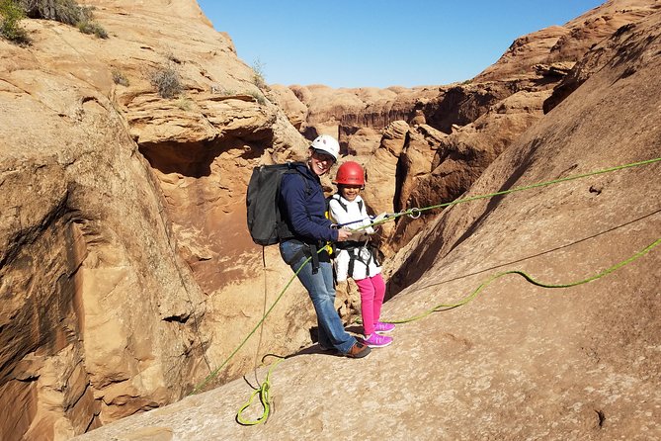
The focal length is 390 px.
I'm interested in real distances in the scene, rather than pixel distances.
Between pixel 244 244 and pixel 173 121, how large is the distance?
4.74m

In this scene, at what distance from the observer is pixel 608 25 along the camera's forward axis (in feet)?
72.7

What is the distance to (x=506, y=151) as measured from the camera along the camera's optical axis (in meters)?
11.1

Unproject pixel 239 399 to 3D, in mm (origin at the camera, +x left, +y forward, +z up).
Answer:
(1073, 4547, -2118)

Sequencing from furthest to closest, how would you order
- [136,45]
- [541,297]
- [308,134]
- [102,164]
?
[308,134] → [136,45] → [102,164] → [541,297]

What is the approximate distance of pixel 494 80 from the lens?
3088 centimetres

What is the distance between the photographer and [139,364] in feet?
27.7

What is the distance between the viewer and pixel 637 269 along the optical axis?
4.04 metres

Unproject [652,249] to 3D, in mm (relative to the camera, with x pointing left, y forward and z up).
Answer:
(-3447, 4121, -312)

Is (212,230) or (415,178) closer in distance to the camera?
(212,230)

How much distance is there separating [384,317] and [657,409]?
3069mm

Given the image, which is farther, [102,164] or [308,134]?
[308,134]

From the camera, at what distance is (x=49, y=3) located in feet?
38.9

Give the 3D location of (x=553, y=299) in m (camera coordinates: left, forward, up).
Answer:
(-2.48, 4.28, -0.87)

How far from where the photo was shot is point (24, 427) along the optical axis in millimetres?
6082

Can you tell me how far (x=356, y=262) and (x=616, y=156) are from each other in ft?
15.0

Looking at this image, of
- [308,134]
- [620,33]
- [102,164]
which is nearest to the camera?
[102,164]

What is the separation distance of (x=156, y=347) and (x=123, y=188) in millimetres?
3784

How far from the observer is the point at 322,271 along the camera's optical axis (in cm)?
429

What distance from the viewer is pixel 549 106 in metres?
13.8

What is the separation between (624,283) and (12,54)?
39.4 ft

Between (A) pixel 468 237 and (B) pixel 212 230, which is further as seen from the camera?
(B) pixel 212 230

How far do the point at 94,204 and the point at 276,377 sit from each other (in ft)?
19.1
